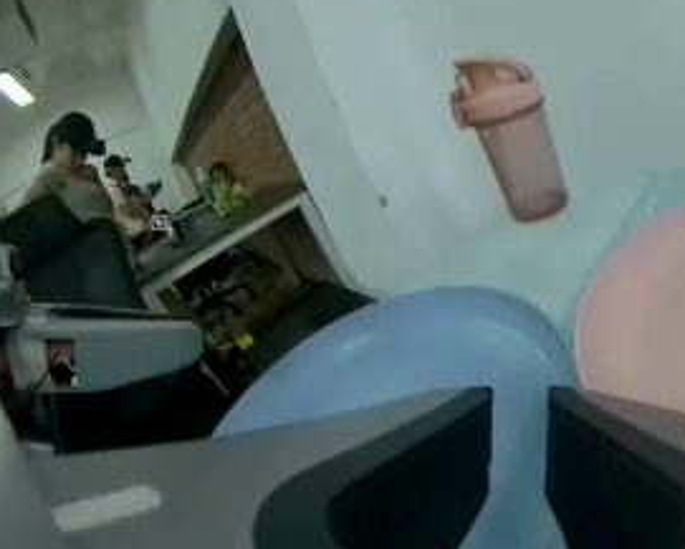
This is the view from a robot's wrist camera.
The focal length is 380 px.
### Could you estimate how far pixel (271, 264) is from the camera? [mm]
3269

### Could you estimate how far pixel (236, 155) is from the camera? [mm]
2512

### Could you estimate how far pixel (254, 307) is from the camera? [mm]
2928

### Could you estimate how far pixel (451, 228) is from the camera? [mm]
850

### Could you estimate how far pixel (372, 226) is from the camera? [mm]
869

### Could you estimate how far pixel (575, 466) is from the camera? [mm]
79

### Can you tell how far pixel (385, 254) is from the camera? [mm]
902

